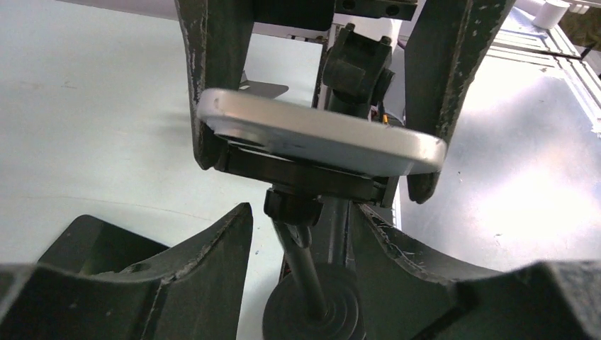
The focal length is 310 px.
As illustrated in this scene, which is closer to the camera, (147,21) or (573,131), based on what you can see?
(573,131)

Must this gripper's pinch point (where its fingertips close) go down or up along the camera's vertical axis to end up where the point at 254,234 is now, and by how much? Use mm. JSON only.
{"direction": "down", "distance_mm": 59}

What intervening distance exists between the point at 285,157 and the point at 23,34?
0.719 meters

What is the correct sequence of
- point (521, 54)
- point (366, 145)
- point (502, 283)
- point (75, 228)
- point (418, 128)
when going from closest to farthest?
1. point (502, 283)
2. point (366, 145)
3. point (418, 128)
4. point (75, 228)
5. point (521, 54)

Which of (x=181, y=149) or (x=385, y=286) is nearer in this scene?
(x=385, y=286)

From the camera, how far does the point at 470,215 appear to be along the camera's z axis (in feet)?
1.344

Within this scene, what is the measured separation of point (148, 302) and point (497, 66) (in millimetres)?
787

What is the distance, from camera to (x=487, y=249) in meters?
0.381

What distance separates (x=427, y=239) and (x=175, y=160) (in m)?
0.349

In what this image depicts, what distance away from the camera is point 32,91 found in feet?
1.547

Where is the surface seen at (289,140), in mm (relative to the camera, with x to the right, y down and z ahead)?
(-4, -8, 86)

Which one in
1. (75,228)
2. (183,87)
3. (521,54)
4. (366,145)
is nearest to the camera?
(366,145)

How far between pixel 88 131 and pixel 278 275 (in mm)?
344

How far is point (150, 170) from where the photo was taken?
1.331 ft

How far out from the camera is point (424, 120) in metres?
0.103

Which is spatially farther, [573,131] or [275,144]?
[573,131]

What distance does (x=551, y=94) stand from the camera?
0.605m

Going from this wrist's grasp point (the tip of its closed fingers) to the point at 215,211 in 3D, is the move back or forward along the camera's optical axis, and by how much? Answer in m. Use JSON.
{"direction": "forward", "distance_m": 0.230}

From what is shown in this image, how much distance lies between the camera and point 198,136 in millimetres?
102

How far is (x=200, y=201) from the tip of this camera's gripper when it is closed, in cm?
26.8

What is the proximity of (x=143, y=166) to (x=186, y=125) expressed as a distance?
90 millimetres

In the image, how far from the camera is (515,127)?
53.1cm

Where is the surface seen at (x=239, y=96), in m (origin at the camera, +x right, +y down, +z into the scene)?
(-0.016, -0.019, 0.076)

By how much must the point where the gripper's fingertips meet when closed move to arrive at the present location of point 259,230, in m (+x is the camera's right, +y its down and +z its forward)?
(-0.051, 0.055, 0.221)

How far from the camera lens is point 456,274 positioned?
0.201 ft

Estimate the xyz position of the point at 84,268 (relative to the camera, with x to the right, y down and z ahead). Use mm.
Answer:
(-230, 103, 317)

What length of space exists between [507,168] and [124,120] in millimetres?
591
